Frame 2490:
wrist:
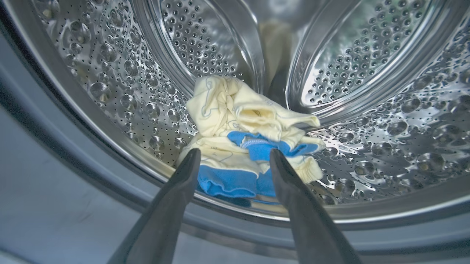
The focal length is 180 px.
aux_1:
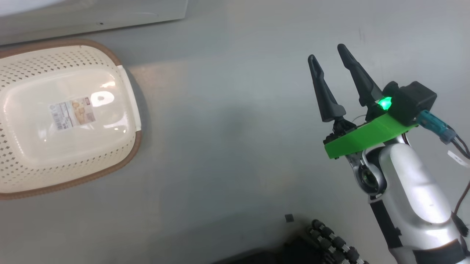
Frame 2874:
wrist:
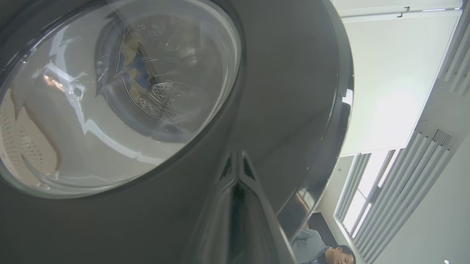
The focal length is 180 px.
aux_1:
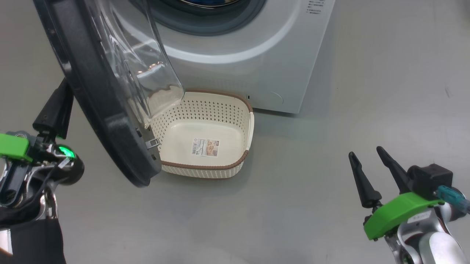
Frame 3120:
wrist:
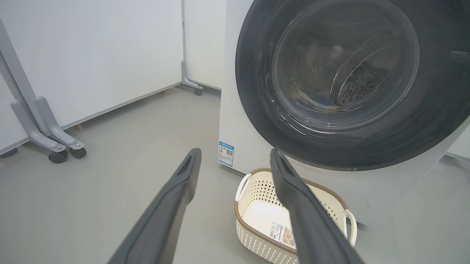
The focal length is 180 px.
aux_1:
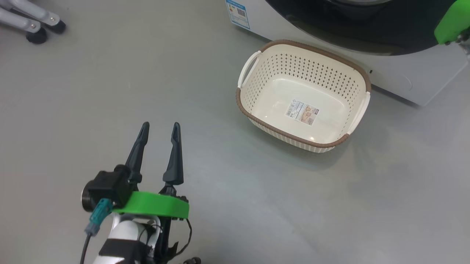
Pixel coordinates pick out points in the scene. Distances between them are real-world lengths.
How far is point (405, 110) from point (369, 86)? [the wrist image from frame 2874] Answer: 35.2 centimetres
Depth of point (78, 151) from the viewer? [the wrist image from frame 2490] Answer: 11.3 centimetres
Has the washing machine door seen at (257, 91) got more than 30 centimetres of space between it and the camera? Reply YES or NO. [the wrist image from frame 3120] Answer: YES
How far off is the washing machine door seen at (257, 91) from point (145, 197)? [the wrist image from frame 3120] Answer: 51.9 centimetres
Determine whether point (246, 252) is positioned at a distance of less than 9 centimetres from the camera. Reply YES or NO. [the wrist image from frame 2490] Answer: NO
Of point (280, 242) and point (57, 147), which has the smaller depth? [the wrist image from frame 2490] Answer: point (57, 147)
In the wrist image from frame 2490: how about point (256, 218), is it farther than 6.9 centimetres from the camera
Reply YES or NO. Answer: YES
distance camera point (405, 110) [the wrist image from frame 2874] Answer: 110.2 centimetres
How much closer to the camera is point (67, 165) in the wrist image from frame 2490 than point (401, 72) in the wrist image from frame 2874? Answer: 86.0 centimetres
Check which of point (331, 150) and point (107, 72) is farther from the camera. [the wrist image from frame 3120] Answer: point (107, 72)
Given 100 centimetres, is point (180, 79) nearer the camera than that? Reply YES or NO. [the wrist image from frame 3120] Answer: NO
